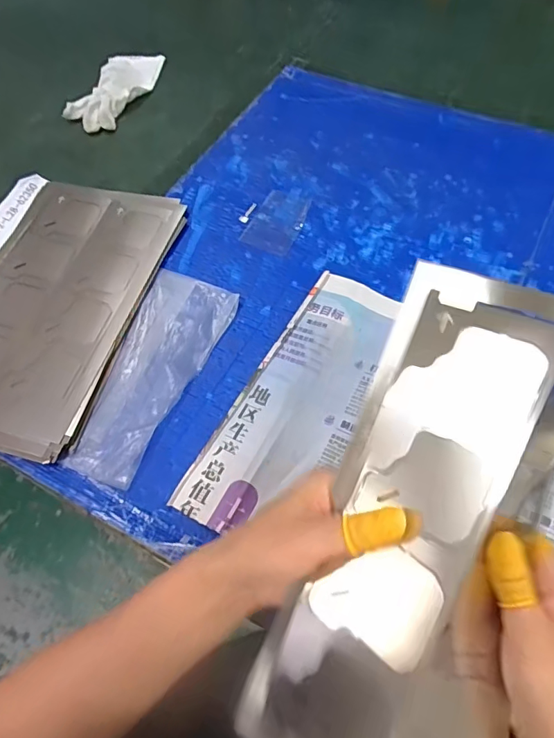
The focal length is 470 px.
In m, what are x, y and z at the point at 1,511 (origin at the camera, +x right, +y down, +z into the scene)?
(-0.705, 0.364, 1.194)

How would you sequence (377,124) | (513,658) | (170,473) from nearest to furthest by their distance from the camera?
(513,658)
(170,473)
(377,124)

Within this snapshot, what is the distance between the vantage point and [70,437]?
408 millimetres

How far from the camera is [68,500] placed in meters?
0.390

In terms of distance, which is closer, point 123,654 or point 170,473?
point 123,654

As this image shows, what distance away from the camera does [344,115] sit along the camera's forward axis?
610 millimetres

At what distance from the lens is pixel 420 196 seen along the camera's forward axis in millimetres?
533

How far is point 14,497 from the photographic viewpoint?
47.63 inches

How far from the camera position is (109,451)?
400 millimetres

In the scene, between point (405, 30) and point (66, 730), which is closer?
point (66, 730)

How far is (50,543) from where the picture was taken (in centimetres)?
112.9

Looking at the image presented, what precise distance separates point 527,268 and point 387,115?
0.940 ft

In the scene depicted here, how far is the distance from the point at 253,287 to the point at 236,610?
1.011ft

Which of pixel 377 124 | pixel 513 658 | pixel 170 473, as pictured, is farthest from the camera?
pixel 377 124

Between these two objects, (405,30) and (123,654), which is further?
(405,30)

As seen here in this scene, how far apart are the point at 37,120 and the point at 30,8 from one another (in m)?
0.378

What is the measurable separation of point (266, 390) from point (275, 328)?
7.2 centimetres

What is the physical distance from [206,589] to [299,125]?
0.558 metres

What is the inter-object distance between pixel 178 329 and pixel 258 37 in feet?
1.783

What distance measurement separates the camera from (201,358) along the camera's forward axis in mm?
444

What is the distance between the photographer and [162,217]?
52.9cm

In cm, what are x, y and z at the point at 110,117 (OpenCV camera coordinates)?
(-22.4, -33.9, 62.7)

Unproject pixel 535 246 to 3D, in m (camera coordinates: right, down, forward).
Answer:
(0.272, -0.129, 0.491)
